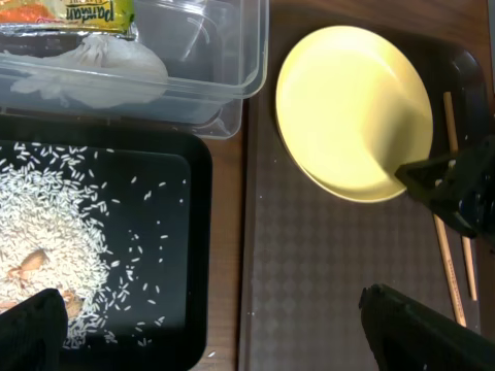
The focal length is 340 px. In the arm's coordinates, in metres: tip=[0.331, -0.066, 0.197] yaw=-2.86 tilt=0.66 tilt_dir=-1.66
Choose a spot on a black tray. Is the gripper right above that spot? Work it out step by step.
Black tray: pixel (157, 156)
Going straight down, the gripper lands at: (145, 259)
Error right in the picture ≈ 0.008 m
Error up in the picture ≈ 0.092 m
Picture right, in the arm's axes = (cos(yaw), sin(yaw)) = (cos(-2.86), sin(-2.86)) = (-0.961, -0.278)
Picture up, in the arm's axes = (-sin(yaw), cos(yaw)) = (0.278, -0.961)
Move = error right × picture right + error up × picture up = 0.008 × (-0.961, -0.278) + 0.092 × (0.278, -0.961) = (0.018, -0.091) m
Goal = tip + move = (0.331, -0.066) + (0.018, -0.091) = (0.349, -0.157) m
Distance to move = √(0.018² + (-0.091)²) = 0.093 m
Lined up (within 0.02 m)? 0.093 ≥ 0.02, so no
